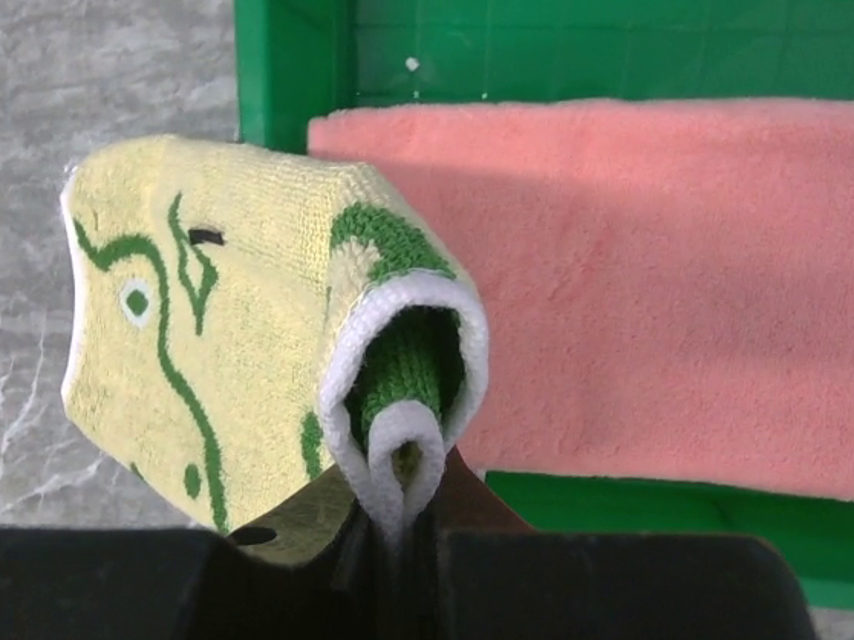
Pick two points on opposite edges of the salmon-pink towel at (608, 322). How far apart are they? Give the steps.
Real size ~ 12.6 cm
Endpoints: (608, 101), (608, 473)
Size in the image = 473 - 101 = 372 px
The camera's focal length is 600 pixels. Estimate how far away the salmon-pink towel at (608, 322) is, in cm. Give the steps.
Depth = focal length * real size / size in the image = 600 * 12.6 / 372 = 20.3 cm
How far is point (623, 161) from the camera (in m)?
0.191
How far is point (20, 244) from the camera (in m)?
0.280
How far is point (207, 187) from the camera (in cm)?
17.8
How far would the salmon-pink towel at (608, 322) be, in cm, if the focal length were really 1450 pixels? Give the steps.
Depth = focal length * real size / size in the image = 1450 * 12.6 / 372 = 49.1 cm
